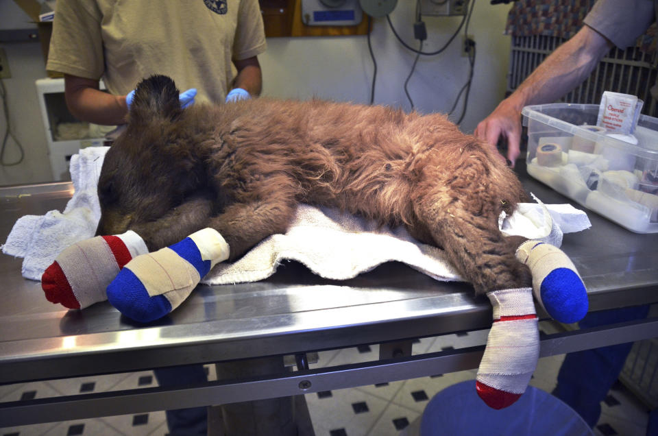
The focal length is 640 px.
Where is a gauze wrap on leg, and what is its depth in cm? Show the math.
Location: (508, 348)
Opposite edges: (497, 408), (519, 288)
Apparent span = √((519 - 497)² + (408 - 288)²) = 122 px
True span ≈ 17.0 cm
Distance from the camera = focal length × true span / apparent span = 640 × 17.0 / 122 = 89.2 cm
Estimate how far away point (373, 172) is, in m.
1.079
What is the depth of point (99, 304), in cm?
95.0
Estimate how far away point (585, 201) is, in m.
1.236
